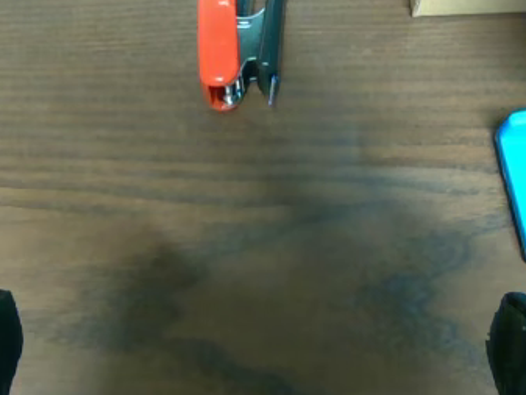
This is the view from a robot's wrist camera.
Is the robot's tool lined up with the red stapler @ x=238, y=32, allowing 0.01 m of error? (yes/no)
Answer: No.
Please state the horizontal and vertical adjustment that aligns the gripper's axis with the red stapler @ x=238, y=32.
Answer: 0.004 m to the left; 0.022 m up.
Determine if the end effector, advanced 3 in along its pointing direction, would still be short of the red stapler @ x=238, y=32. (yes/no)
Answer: Yes.
